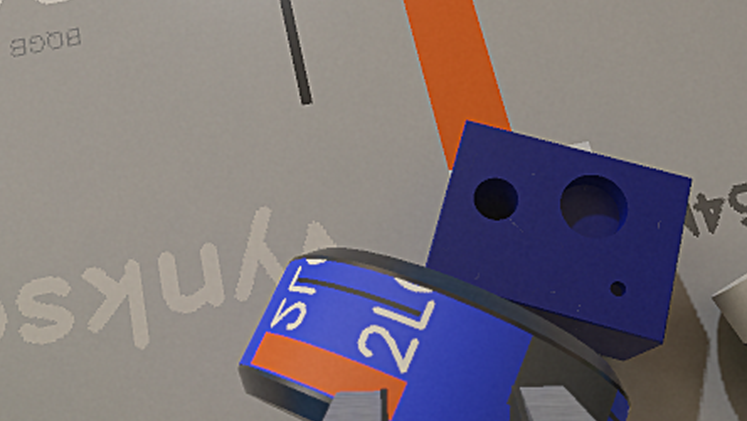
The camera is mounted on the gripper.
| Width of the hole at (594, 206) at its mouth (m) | 0.018 |
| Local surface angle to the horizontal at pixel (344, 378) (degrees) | 23 |
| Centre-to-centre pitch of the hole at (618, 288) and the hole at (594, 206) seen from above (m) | 0.023 |
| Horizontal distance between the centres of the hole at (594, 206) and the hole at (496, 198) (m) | 0.026 |
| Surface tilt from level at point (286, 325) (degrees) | 49 |
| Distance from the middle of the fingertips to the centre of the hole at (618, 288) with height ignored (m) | 0.061 |
